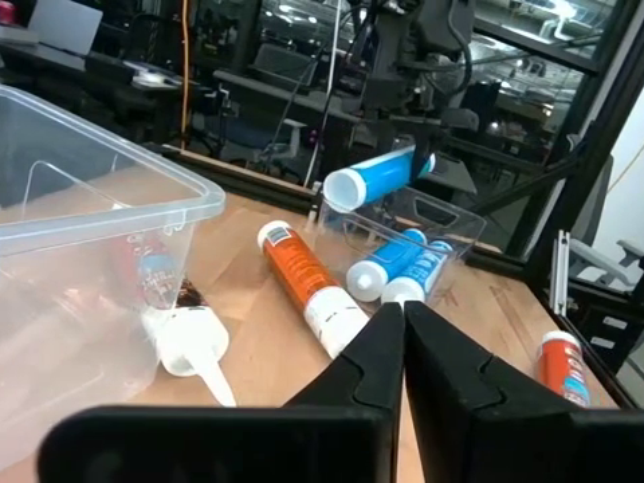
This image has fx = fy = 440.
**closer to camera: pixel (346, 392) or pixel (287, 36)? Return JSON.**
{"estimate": "pixel (346, 392)"}

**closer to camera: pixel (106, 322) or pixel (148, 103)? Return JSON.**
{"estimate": "pixel (106, 322)"}

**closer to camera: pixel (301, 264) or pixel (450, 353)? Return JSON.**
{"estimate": "pixel (450, 353)"}

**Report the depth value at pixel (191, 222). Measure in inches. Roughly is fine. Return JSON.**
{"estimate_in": 11}

